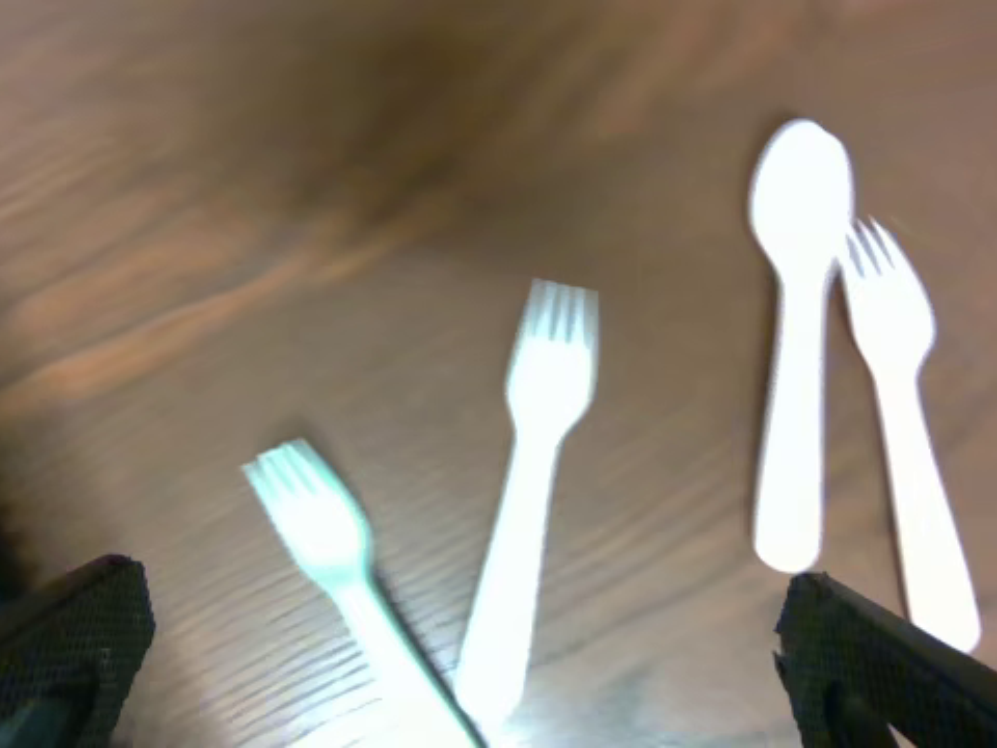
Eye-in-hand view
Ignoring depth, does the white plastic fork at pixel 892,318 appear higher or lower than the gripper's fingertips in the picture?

Higher.

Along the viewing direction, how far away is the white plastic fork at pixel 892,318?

245 mm.

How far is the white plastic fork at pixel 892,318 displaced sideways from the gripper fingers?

158 mm to the right.

